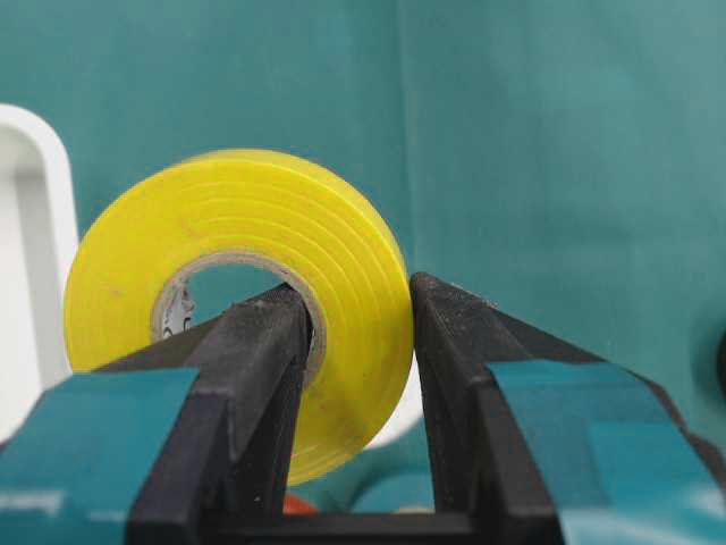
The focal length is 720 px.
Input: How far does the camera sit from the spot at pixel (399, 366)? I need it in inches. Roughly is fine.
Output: 6 inches
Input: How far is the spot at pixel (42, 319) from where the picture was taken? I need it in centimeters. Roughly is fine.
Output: 37 centimeters
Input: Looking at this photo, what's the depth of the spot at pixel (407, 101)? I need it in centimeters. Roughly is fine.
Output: 37 centimeters
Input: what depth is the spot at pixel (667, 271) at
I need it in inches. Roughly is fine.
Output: 14 inches
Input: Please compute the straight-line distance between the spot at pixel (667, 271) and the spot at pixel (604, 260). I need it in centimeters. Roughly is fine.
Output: 3 centimeters
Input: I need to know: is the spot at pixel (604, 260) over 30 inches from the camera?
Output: no
